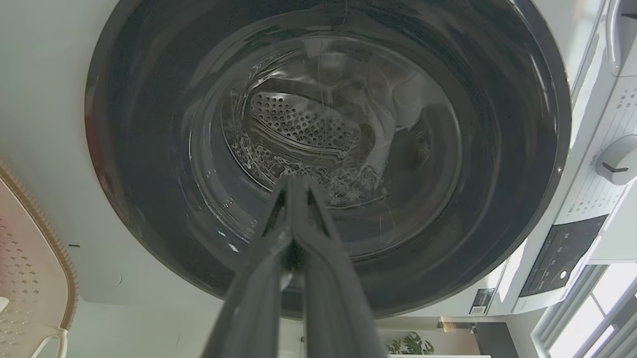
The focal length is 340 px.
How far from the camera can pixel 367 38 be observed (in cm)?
29.6

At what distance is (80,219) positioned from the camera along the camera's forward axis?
41.3 cm

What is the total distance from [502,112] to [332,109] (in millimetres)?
153

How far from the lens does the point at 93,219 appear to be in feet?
1.352

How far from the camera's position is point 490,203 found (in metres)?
0.348

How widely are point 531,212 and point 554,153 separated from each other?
6.4 centimetres

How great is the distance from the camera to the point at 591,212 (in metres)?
0.466

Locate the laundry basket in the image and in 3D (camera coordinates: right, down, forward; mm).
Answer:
(27, 258), at (-344, 95, 371)

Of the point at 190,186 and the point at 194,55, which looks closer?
the point at 194,55

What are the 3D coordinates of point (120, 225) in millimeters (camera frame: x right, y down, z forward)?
(-253, 60, 419)

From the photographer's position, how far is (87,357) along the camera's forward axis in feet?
2.189

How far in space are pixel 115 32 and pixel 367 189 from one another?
0.989 ft

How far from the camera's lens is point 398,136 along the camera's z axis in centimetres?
36.2

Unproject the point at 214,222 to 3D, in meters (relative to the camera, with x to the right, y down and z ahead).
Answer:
(-0.128, 0.054, 0.415)

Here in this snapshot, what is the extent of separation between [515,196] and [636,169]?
179mm

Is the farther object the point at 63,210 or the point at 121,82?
the point at 63,210

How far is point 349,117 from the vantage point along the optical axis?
1.173 feet

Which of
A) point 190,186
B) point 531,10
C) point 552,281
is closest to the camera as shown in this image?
point 531,10
